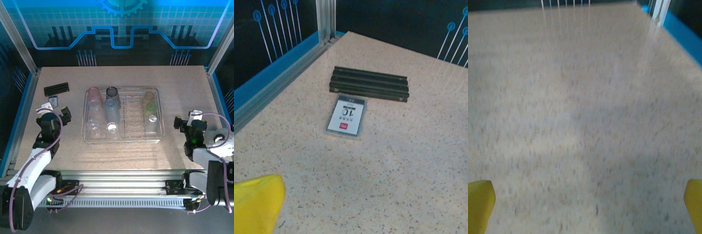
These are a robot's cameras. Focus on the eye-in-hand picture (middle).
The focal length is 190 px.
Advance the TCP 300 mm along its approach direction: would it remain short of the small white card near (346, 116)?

No.

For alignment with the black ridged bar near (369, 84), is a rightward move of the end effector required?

No.

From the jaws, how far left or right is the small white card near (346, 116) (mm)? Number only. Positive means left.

52

